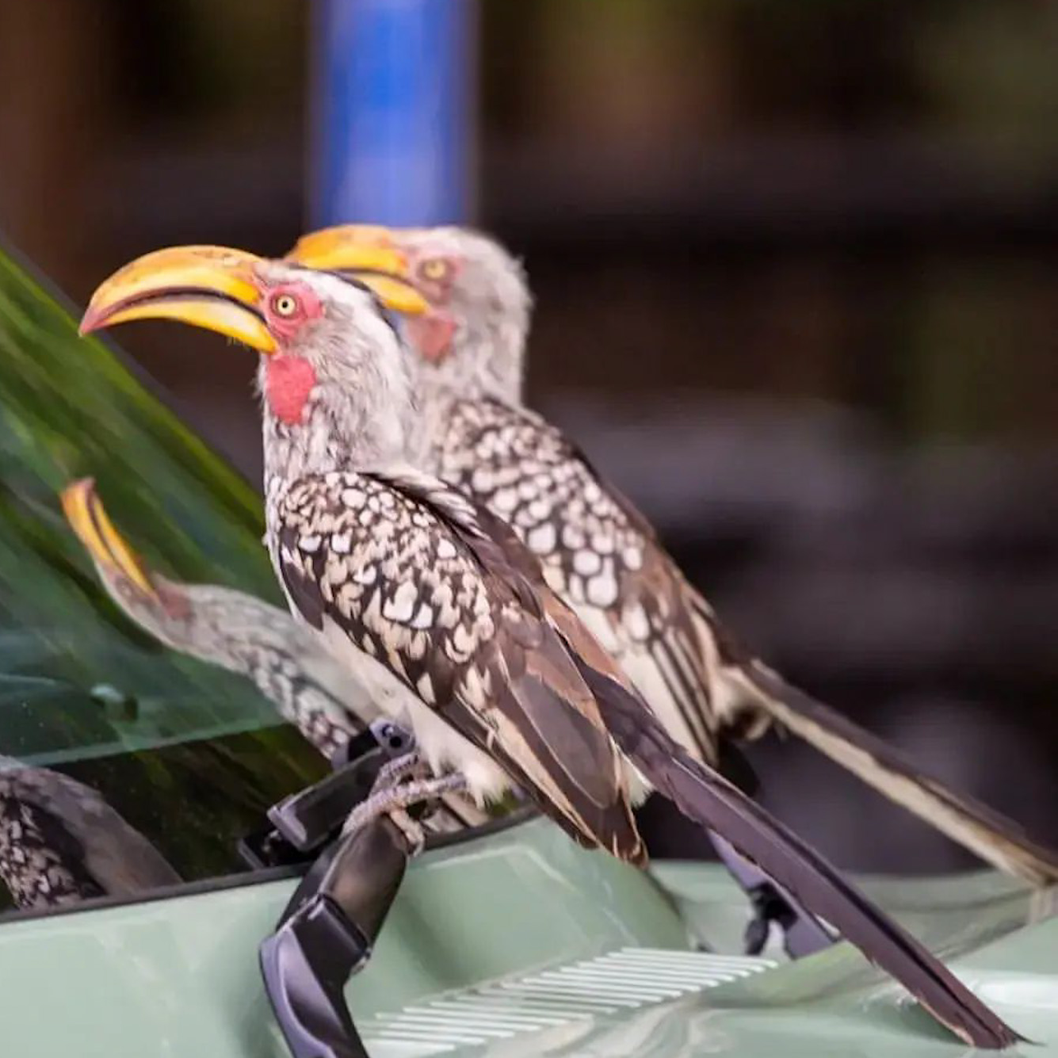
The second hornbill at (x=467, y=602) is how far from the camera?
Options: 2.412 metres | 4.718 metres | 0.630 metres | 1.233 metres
1.233 metres
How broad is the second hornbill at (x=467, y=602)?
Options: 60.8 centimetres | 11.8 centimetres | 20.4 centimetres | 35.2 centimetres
11.8 centimetres
